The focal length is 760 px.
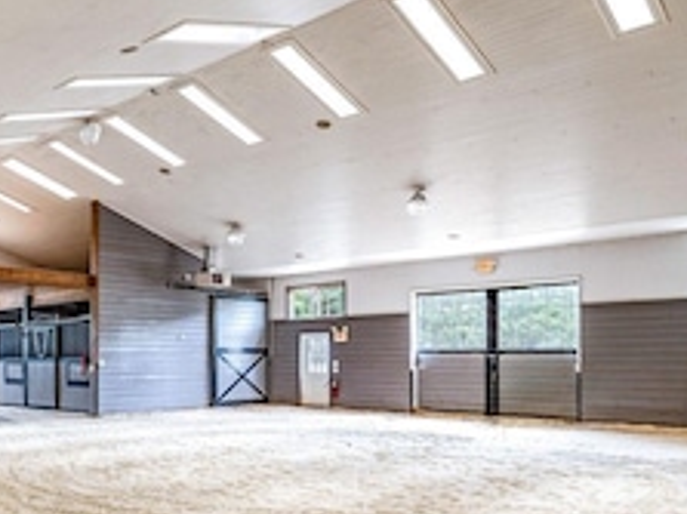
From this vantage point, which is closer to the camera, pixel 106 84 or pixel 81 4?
pixel 81 4

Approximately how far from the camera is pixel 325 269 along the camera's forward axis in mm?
16537

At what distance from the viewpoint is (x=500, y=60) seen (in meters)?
8.61

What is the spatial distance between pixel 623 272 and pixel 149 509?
34.3 ft

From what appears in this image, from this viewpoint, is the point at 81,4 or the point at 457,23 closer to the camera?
the point at 81,4

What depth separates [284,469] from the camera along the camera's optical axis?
7.15 m

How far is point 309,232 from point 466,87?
5.35m

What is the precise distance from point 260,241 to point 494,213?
425 centimetres

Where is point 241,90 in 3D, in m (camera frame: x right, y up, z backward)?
(-1.31, 1.93, -9.50)

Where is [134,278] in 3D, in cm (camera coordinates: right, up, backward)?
(-402, -39, -1423)

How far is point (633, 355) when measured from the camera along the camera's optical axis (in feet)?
44.5

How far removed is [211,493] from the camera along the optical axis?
565cm

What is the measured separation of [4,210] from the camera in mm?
14274

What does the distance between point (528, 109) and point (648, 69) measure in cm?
117

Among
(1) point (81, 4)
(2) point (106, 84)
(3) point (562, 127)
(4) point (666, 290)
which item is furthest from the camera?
(4) point (666, 290)

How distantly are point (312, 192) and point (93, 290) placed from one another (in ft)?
14.5

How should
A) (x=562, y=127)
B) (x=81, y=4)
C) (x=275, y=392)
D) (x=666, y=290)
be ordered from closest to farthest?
1. (x=81, y=4)
2. (x=562, y=127)
3. (x=666, y=290)
4. (x=275, y=392)

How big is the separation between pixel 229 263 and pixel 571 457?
863 centimetres

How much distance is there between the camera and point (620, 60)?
8.54m

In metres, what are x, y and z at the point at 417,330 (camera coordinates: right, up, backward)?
(1.23, -1.51, -15.65)

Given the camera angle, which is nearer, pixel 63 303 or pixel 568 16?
pixel 568 16

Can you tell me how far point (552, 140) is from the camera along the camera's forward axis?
400 inches

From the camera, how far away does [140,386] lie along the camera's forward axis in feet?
46.5
